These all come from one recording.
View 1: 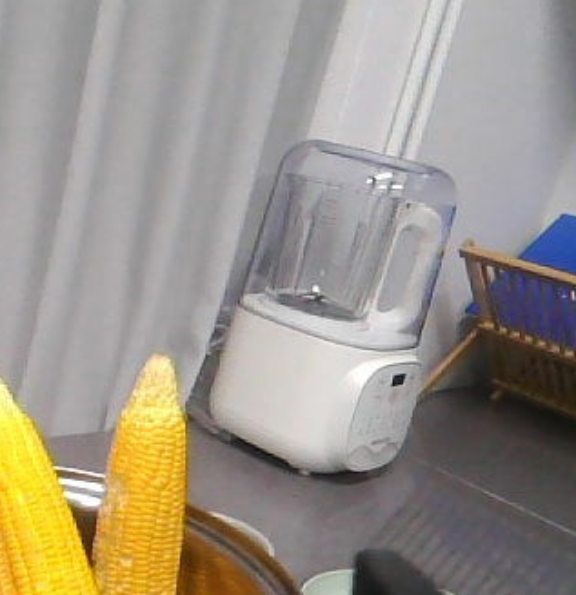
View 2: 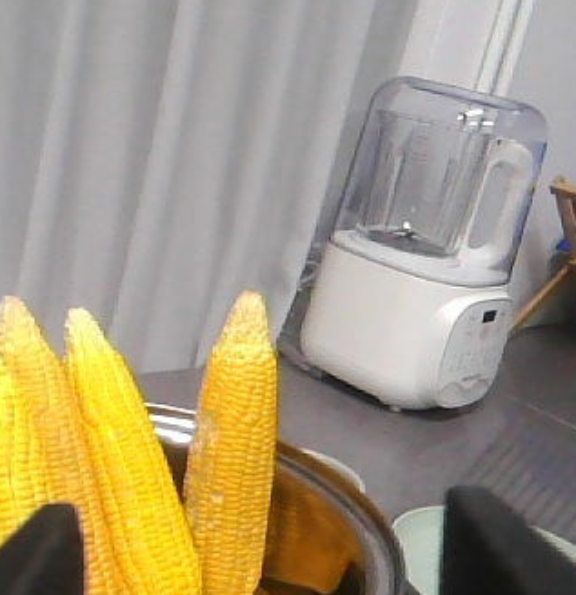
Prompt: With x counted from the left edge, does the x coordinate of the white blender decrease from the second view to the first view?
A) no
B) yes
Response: B) yes

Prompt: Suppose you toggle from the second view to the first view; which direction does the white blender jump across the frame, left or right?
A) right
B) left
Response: B) left

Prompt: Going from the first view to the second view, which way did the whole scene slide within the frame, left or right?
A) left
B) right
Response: B) right

